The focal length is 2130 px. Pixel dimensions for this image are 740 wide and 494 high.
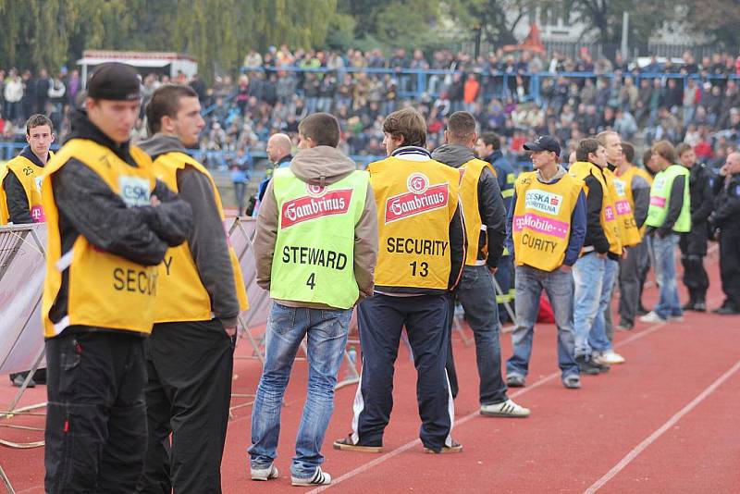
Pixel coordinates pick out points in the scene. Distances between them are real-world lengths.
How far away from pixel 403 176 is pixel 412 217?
0.26 m

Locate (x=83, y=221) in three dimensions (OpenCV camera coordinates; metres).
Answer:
(-0.98, -0.09, 7.32)

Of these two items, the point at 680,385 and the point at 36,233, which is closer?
the point at 36,233

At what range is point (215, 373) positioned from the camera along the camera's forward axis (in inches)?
357

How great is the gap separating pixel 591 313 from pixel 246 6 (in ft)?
182

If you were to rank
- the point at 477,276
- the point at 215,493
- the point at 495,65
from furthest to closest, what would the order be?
1. the point at 495,65
2. the point at 477,276
3. the point at 215,493

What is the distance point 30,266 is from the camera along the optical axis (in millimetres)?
13308

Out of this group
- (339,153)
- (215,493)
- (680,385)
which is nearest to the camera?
(215,493)

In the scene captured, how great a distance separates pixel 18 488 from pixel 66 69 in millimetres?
53845

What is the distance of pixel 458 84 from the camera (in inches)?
2342

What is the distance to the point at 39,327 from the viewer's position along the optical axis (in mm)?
13847

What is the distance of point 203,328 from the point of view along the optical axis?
29.5 ft

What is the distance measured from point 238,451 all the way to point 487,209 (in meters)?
2.93

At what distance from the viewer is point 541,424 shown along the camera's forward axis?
1551cm

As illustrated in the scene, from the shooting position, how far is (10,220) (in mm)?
16432

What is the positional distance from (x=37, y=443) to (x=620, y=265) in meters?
12.5

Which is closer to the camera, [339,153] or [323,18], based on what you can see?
[339,153]

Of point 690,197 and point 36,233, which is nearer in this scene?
point 36,233

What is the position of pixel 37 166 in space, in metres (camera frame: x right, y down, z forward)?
(-2.57, -0.62, 16.46)

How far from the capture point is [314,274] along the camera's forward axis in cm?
1127

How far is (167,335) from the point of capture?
8.99 meters

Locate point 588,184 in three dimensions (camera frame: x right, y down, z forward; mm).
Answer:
(1915, -547, 18663)

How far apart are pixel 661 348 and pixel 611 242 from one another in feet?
13.2
